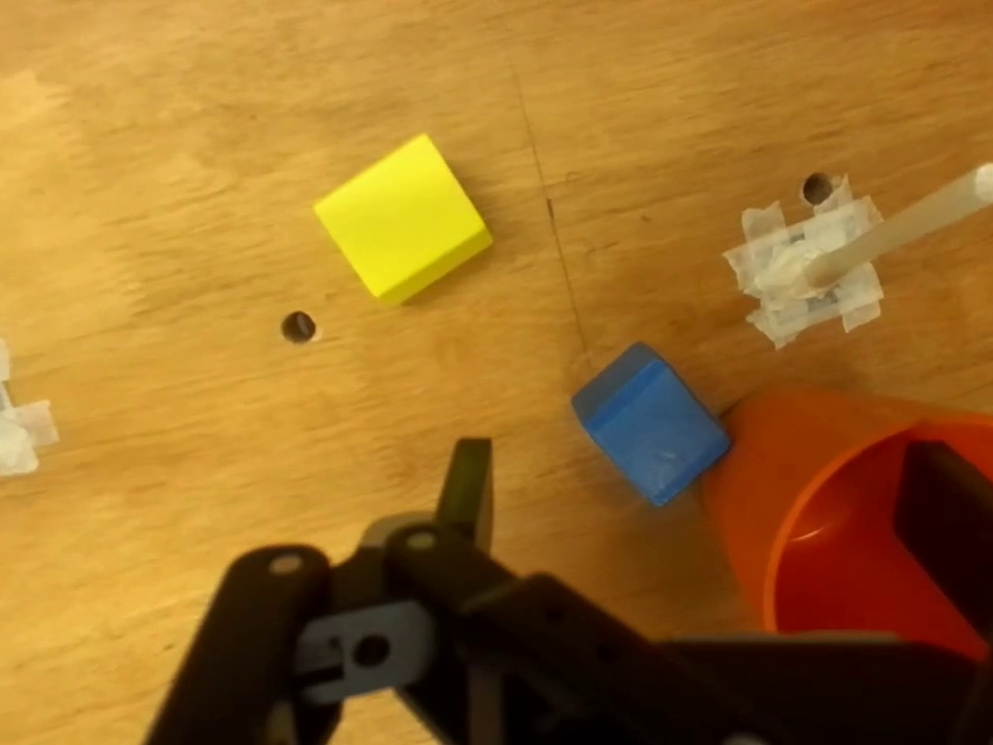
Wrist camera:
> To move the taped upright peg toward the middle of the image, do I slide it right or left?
left
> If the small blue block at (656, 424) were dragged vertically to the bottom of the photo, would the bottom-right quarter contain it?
yes
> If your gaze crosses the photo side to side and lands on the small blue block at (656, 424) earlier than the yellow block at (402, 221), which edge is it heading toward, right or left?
left
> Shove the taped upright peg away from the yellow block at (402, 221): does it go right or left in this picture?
right
